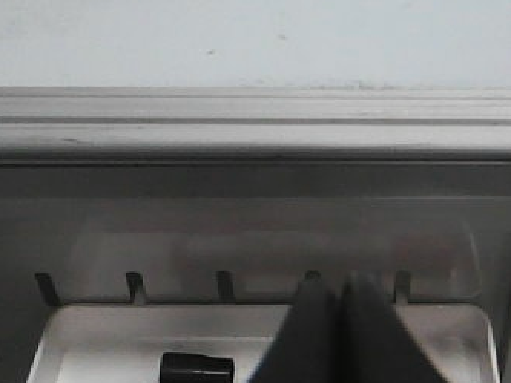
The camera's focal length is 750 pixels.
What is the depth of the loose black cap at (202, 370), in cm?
32.4
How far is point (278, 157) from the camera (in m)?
0.222
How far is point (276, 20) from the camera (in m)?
0.230
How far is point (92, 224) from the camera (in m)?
0.298
